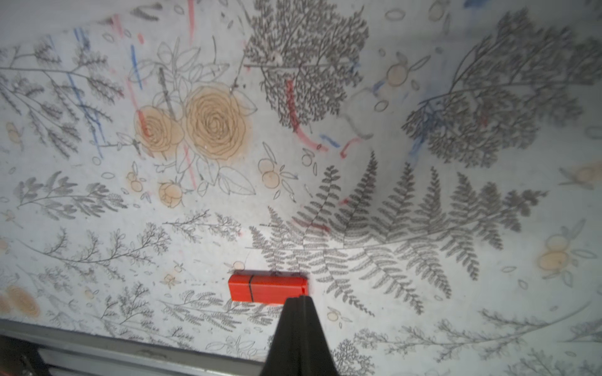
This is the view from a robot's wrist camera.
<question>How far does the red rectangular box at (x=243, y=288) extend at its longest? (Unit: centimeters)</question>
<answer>5.5</answer>
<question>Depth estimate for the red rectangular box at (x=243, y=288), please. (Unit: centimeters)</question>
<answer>14.6</answer>
